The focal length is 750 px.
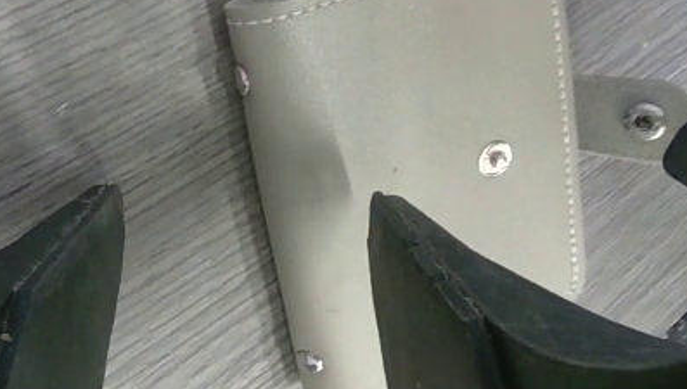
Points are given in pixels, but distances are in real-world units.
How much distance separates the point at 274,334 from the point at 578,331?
11.5cm

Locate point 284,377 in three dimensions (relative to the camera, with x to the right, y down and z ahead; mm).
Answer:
(-16, 47, 198)

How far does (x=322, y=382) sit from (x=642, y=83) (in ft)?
0.355

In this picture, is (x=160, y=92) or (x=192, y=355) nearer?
(x=160, y=92)

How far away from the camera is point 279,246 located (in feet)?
0.559

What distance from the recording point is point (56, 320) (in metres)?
0.098

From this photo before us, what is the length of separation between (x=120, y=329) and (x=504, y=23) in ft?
0.351

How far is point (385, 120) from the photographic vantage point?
16.0 cm

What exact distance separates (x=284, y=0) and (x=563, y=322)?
0.265ft

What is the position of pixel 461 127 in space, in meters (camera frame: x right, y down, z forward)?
(0.026, -0.015, 0.170)

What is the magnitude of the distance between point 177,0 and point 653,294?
0.794 ft

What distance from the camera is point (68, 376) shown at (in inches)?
4.13

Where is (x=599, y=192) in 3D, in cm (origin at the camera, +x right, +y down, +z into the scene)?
(8.6, -0.1, 26.5)

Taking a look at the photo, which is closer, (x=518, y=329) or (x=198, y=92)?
(x=518, y=329)

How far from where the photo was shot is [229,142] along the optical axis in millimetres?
163

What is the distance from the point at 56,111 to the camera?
0.135 meters

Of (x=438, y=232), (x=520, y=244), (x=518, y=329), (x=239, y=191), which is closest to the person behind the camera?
(x=518, y=329)

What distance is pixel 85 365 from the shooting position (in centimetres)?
11.6

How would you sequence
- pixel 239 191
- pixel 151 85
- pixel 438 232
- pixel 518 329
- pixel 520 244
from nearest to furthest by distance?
1. pixel 518 329
2. pixel 438 232
3. pixel 151 85
4. pixel 239 191
5. pixel 520 244

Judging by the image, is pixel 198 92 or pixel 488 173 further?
pixel 488 173

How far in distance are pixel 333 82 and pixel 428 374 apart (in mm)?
67

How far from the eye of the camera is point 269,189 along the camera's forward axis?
16.2 centimetres

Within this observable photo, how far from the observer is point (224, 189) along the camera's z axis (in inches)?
6.54
